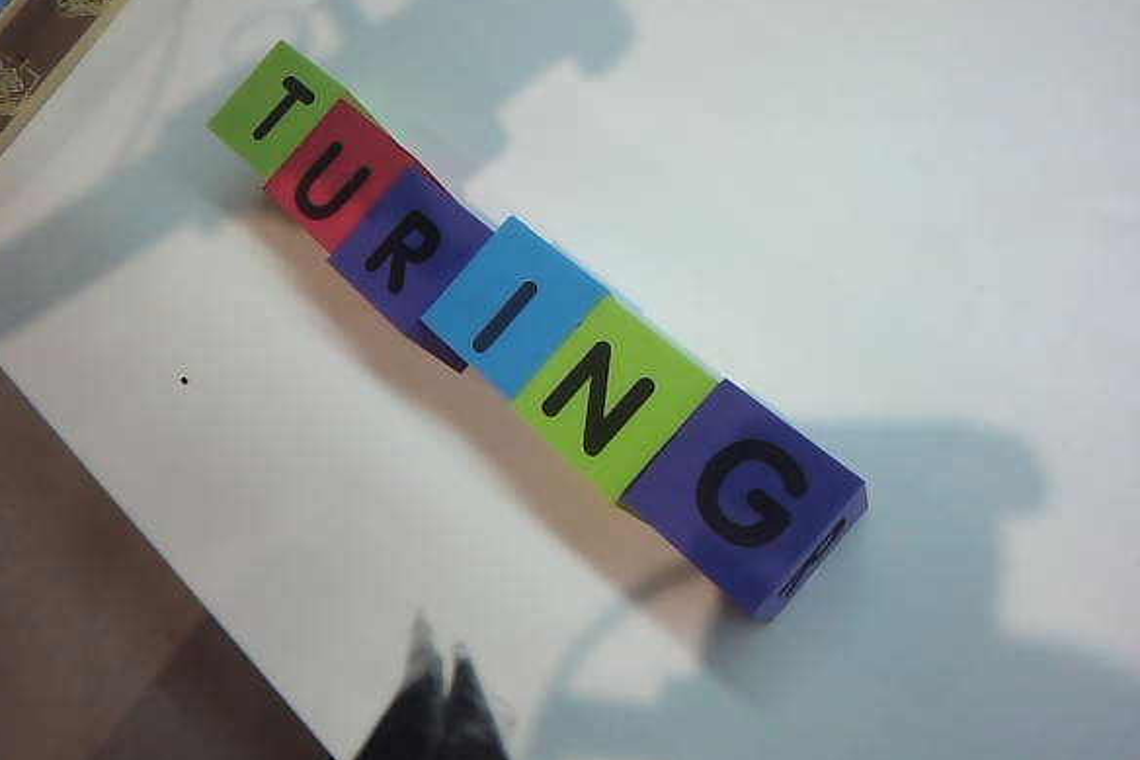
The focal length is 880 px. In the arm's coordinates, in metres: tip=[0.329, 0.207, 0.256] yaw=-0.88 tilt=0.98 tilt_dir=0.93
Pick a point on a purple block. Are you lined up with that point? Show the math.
Purple block: at (742, 493)
Where the gripper would land if it went straight down: (736, 692)
Gap right in the picture ≈ 0.013 m
Gap up in the picture ≈ 0.054 m
Picture right, in the arm's axes = (cos(yaw), sin(yaw)) = (cos(-0.88), sin(-0.88)) = (0.637, -0.771)
Picture up, in the arm's axes = (-sin(yaw), cos(yaw)) = (0.771, 0.637)
Move = gap right × picture right + gap up × picture up = 0.013 × (0.637, -0.771) + 0.054 × (0.771, 0.637) = (0.050, 0.024) m
Goal = tip + move = (0.329, 0.207) + (0.050, 0.024) = (0.379, 0.231) m
Distance to move = √(0.050² + 0.024²) = 0.055 m
Lined up (within 0.02 m)? 0.055 ≥ 0.02, so no
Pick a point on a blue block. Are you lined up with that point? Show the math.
Blue block: at (518, 301)
Where the gripper would land if it went straight down: (736, 692)
Gap right in the picture ≈ -0.058 m
Gap up in the picture ≈ 0.124 m
Picture right, in the arm's axes = (cos(yaw), sin(yaw)) = (cos(-0.88), sin(-0.88)) = (0.637, -0.771)
Picture up, in the arm's axes = (-sin(yaw), cos(yaw)) = (0.771, 0.637)
Move = gap right × picture right + gap up × picture up = -0.058 × (0.637, -0.771) + 0.124 × (0.771, 0.637) = (0.059, 0.124) m
Goal = tip + move = (0.329, 0.207) + (0.059, 0.124) = (0.388, 0.331) m
Distance to move = √(0.059² + 0.124²) = 0.137 m
Lined up (within 0.02 m)? 0.137 ≥ 0.02, so no
